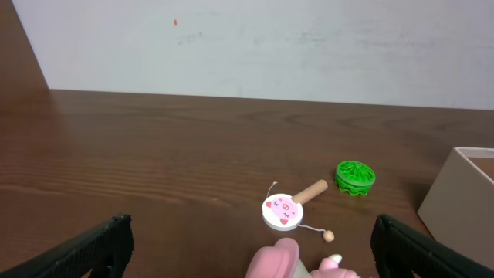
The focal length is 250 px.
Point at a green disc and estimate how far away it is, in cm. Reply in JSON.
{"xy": [355, 177], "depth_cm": 34.0}
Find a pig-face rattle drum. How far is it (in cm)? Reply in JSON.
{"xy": [282, 212], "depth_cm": 30.1}
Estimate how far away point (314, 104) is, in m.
0.596
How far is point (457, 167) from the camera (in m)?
0.253
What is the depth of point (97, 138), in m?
0.446
